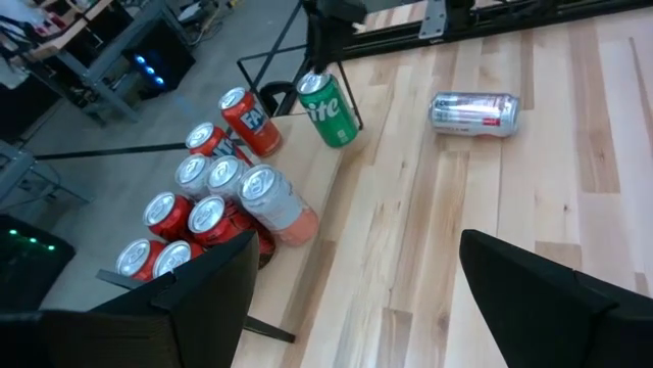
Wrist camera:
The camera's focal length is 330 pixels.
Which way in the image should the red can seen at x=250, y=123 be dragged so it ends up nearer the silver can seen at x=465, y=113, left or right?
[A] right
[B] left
A
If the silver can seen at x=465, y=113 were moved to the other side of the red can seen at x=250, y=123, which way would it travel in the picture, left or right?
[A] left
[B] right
A
